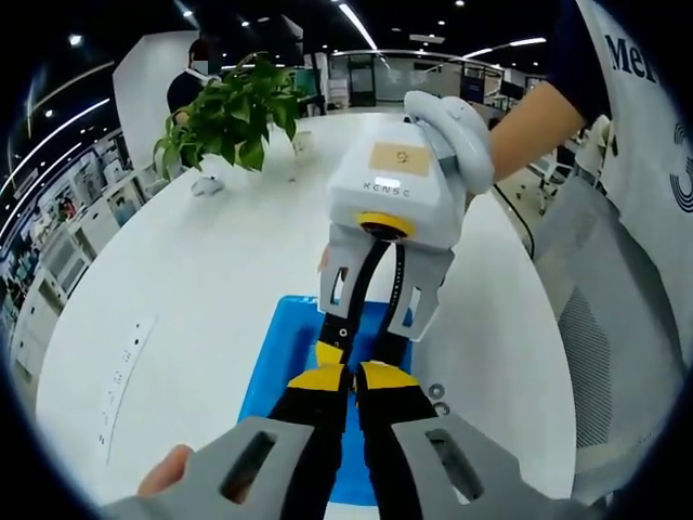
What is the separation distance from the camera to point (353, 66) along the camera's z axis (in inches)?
177.59

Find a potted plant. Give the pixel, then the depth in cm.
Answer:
(233,113), 32.3 cm

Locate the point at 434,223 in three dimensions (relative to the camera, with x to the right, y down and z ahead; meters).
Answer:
(0.035, -0.016, 0.091)

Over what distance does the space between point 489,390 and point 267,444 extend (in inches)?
8.55

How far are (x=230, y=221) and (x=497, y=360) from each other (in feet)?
1.67

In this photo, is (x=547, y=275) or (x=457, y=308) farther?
(x=547, y=275)

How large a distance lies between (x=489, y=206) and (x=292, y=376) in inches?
18.29

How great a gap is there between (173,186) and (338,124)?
0.89 meters

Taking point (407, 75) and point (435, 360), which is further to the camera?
point (407, 75)

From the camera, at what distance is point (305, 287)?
28.8cm

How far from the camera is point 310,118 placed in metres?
1.38

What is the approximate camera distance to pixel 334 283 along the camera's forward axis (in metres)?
0.16

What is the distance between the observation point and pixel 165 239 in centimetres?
41.0

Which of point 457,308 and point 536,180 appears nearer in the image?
point 457,308

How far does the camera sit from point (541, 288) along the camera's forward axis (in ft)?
0.81

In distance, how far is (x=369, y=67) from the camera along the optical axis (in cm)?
446.1

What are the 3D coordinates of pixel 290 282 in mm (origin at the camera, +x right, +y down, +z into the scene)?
(-80, 27, 296)

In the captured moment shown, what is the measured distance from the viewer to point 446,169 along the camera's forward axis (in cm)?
9.6
